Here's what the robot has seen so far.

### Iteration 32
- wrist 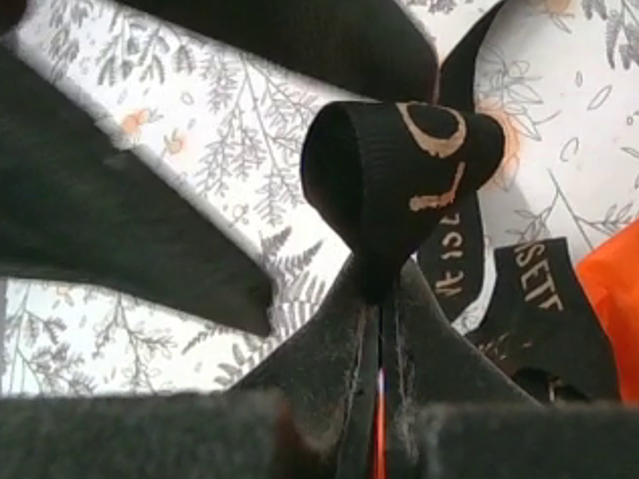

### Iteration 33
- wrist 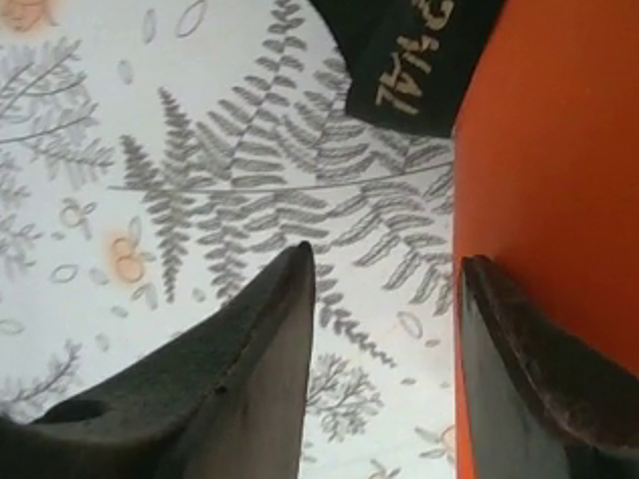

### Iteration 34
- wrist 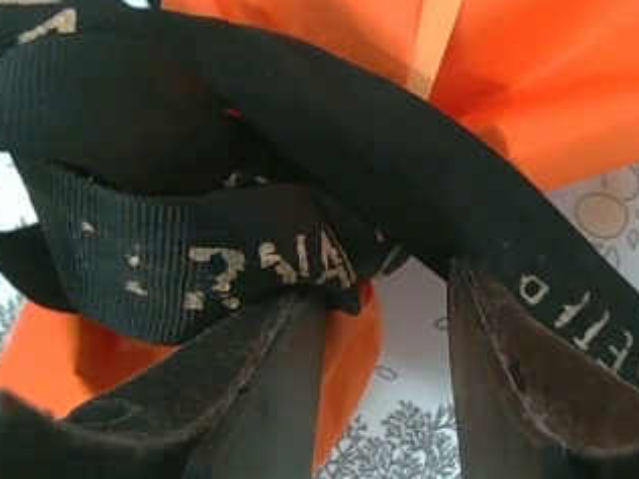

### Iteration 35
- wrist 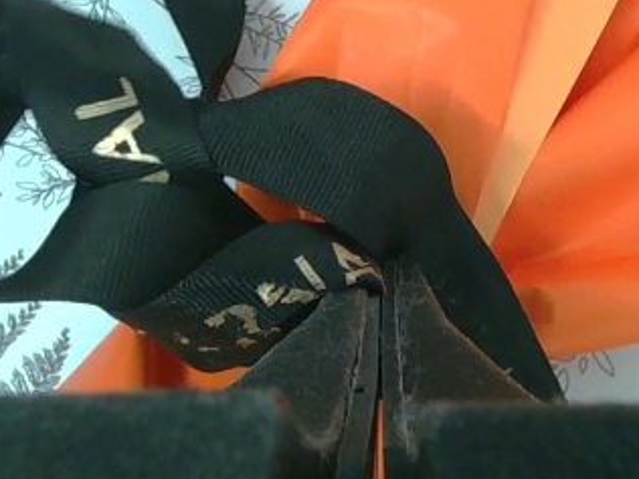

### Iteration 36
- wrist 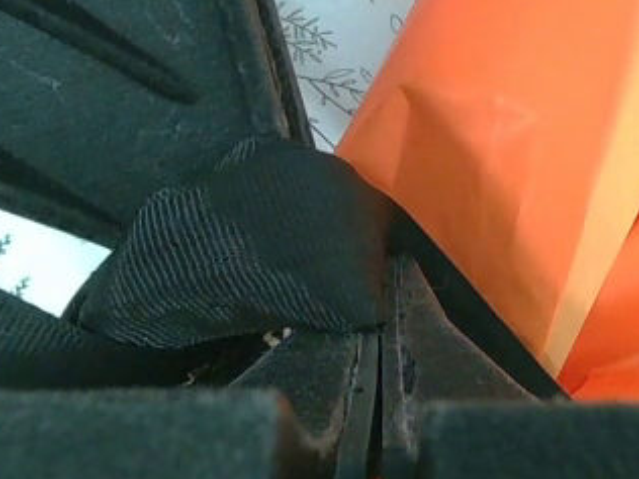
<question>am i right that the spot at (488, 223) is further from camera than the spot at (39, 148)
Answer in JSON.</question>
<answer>{"value": true}</answer>
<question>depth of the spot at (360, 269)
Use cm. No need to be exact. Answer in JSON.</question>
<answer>{"value_cm": 11}</answer>
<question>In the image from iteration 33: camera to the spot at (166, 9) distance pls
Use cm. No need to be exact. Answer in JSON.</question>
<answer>{"value_cm": 21}</answer>
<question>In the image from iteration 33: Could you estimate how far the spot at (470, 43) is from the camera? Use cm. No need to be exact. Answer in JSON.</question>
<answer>{"value_cm": 13}</answer>
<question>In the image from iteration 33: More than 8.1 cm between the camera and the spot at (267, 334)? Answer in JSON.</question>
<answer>{"value": true}</answer>
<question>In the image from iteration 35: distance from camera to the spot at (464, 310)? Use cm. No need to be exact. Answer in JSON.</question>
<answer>{"value_cm": 15}</answer>
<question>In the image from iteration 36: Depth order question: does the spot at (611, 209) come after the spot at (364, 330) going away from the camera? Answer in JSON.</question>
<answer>{"value": true}</answer>
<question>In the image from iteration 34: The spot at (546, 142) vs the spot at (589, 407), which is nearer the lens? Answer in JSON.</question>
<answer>{"value": "spot at (589, 407)"}</answer>
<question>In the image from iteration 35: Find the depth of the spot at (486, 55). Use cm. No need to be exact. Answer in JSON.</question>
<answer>{"value_cm": 17}</answer>
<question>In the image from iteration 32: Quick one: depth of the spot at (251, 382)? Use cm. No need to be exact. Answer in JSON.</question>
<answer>{"value_cm": 9}</answer>
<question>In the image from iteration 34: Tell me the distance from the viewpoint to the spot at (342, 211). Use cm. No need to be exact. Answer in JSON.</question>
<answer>{"value_cm": 14}</answer>
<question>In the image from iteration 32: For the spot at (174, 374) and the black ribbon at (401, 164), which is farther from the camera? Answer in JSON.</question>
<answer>{"value": "spot at (174, 374)"}</answer>
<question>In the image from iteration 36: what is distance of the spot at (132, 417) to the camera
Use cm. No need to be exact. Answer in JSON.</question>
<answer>{"value_cm": 4}</answer>
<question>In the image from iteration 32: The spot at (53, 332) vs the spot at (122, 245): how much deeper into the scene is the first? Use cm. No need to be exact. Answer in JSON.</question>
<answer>{"value_cm": 30}</answer>
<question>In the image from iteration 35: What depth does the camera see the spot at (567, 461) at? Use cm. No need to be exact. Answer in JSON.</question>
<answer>{"value_cm": 3}</answer>
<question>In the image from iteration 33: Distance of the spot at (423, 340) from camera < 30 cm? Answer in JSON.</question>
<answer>{"value": true}</answer>
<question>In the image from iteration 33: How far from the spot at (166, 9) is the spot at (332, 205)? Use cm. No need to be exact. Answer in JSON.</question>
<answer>{"value_cm": 7}</answer>
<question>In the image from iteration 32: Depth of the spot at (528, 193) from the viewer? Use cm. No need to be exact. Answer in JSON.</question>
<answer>{"value_cm": 30}</answer>
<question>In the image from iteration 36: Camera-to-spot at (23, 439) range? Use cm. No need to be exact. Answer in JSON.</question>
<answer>{"value_cm": 4}</answer>
